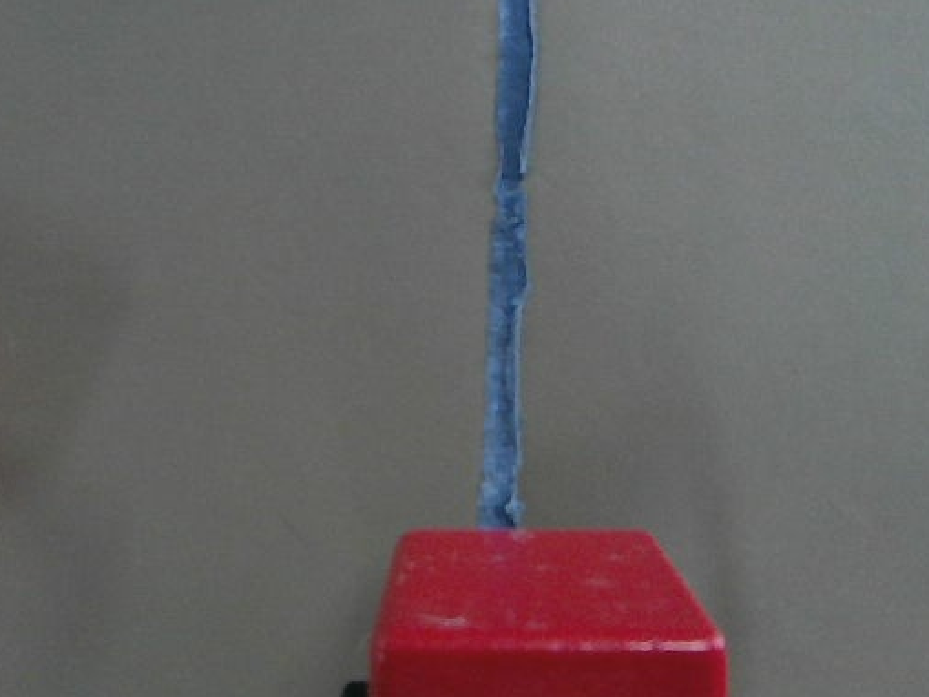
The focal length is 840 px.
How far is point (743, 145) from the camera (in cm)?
19.4
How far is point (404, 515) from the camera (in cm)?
18.9
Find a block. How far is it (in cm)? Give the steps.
Location: (501, 621)
Edge pixels: (378, 622), (710, 622)
Apparent size = 710 − 378 = 332 px
True size ≈ 4.6 cm
Distance = focal length × true size ÷ apparent size = 840 × 4.6 ÷ 332 = 11.6 cm
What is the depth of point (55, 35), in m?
0.195
